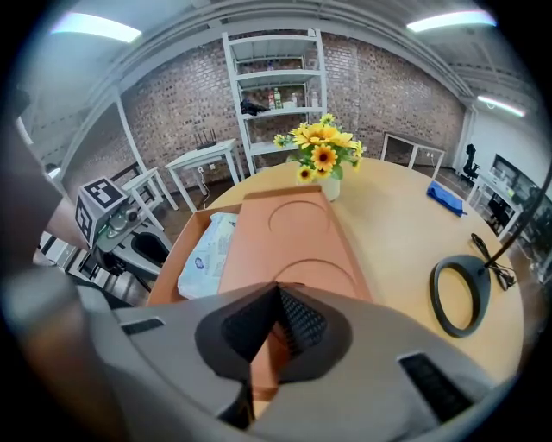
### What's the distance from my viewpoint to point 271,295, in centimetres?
I'd estimate 9.7 centimetres.

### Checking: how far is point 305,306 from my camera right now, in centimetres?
Around 6.9 centimetres.

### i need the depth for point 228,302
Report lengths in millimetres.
Somewhere near 69 millimetres.

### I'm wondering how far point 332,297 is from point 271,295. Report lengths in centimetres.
Around 4.8 centimetres.

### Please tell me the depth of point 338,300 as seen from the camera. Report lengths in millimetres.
Roughly 71 millimetres from the viewpoint.

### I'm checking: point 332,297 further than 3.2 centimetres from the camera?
yep

